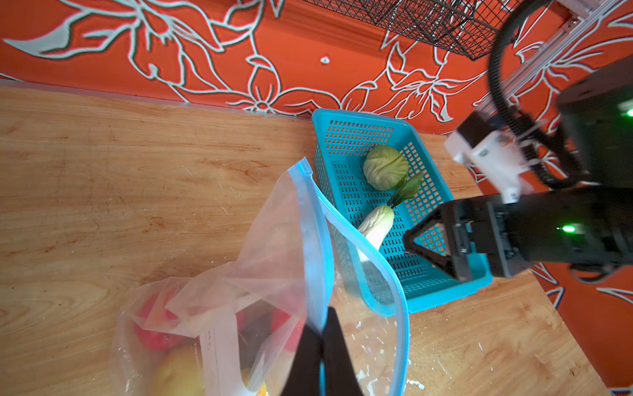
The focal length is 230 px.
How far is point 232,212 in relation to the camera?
1.288 ft

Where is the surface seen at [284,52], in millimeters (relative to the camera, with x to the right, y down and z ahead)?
(-65, -280, 455)

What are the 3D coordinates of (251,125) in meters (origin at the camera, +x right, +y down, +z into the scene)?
(-0.145, -0.153, 0.502)

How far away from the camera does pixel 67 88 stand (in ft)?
1.362

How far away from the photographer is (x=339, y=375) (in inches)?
2.53

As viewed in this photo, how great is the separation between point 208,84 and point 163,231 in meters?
0.302

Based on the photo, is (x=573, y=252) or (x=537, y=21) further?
(x=537, y=21)

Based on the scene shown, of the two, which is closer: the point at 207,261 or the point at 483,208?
the point at 483,208

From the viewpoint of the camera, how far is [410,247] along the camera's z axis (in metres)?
0.263

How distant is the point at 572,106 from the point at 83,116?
2.015 ft

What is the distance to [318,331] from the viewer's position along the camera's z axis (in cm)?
8.0

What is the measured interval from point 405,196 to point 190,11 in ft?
1.637

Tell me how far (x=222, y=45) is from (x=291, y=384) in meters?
0.507

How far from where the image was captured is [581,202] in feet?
0.531

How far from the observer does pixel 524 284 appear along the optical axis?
0.547m

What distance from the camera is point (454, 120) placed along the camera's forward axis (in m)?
0.758

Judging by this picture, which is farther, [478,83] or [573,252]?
[478,83]

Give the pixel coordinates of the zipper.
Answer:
[315,240]
